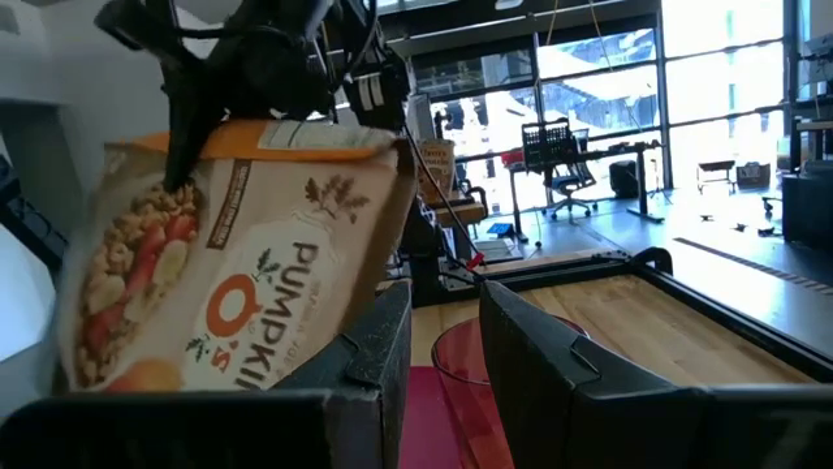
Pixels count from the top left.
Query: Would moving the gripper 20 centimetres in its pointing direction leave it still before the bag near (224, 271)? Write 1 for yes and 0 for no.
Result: 0
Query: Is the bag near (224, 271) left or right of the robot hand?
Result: left
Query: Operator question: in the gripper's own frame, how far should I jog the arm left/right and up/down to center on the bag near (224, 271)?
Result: left by 12.9 centimetres / down by 5.6 centimetres
